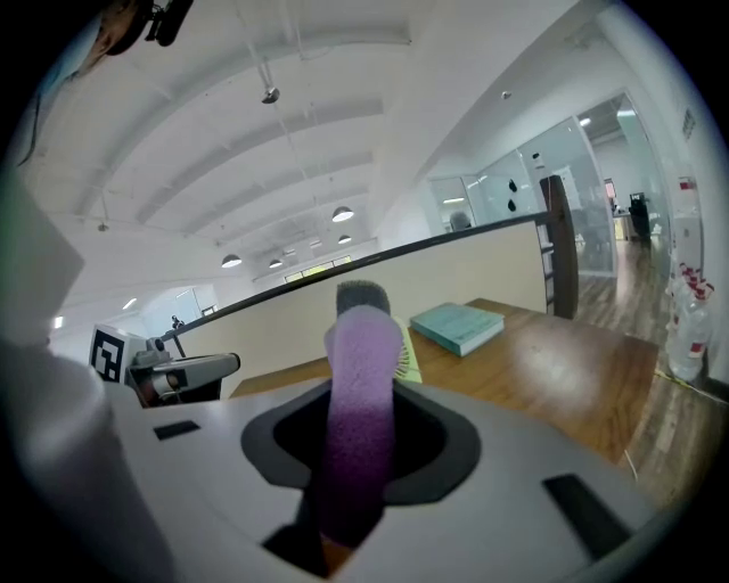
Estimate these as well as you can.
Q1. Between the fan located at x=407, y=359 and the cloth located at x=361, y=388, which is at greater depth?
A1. The fan.

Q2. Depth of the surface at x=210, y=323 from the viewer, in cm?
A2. Approximately 51.1 cm.

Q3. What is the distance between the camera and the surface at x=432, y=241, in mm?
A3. Approximately 588 mm.

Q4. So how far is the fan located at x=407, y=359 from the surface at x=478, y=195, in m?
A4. Approximately 4.509 m.

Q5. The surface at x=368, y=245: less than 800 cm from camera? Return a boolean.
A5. True

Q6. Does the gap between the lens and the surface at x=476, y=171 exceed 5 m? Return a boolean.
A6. False

